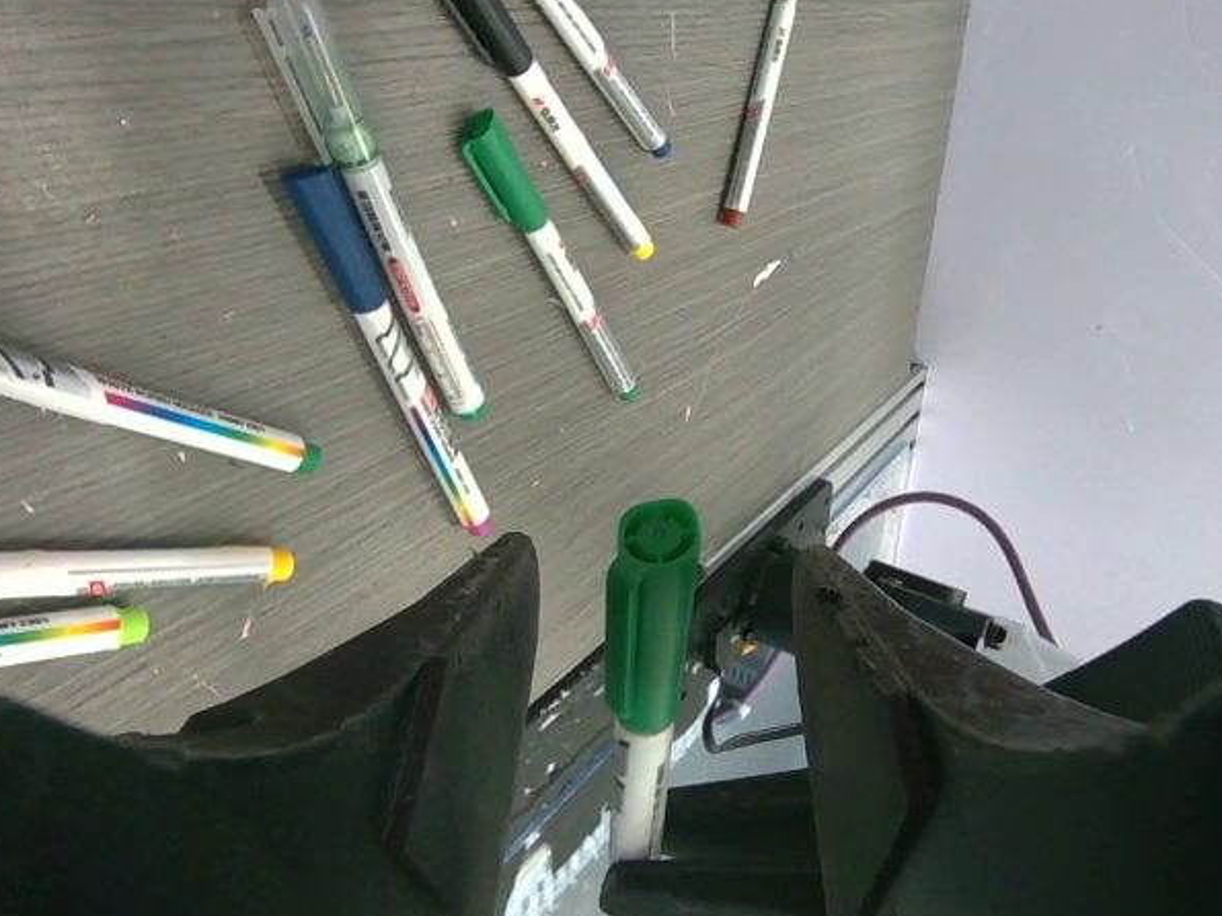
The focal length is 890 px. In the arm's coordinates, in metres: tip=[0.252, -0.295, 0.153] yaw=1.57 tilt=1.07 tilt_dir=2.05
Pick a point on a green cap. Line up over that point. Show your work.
Green cap: pixel (654, 571)
Spot straight below the gripper: (184, 387)
Gap right in the image ≈ -0.020 m, after correcting for the viewing angle (in raw pixels, the point is right of the landing spot)
Gap up in the image ≈ 0.012 m, after correcting for the viewing angle (in raw pixels, the point is below the landing spot)
Image right, in the arm's axes = (cos(yaw), sin(yaw)) = (cos(1.57), sin(1.57)) = (0.001, 1.000)
Image up, in the arm's axes = (-sin(yaw), cos(yaw)) = (-1.000, 0.001)
Move = gap right · image right + gap up · image up = -0.020 · (0.001, 1.000) + 0.012 · (-1.000, 0.001) = (-0.012, -0.020) m
Target = tip + move = (0.252, -0.295) + (-0.012, -0.020) = (0.240, -0.315) m
Length of the move = √((-0.012)² + (-0.020)²) = 0.023 m
Lined up to begin with (within 0.02 m)? 0.023 ≥ 0.02, so no
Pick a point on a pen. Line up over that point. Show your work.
Pen: pixel (491, 155)
Spot straight below the gripper: (184, 387)
Gap right in the image ≈ 0.100 m
Gap up in the image ≈ 0.043 m
Image right, in the arm's axes = (cos(yaw), sin(yaw)) = (cos(1.57), sin(1.57)) = (0.001, 1.000)
Image up, in the arm's axes = (-sin(yaw), cos(yaw)) = (-1.000, 0.001)
Move = gap right · image right + gap up · image up = 0.100 · (0.001, 1.000) + 0.043 · (-1.000, 0.001) = (-0.043, 0.100) m
Target = tip + move = (0.252, -0.295) + (-0.043, 0.100) = (0.209, -0.195) m
Length of the move = √((-0.043)² + 0.100²) = 0.109 m
Lined up to begin with (within 0.02 m)? 0.109 ≥ 0.02, so no
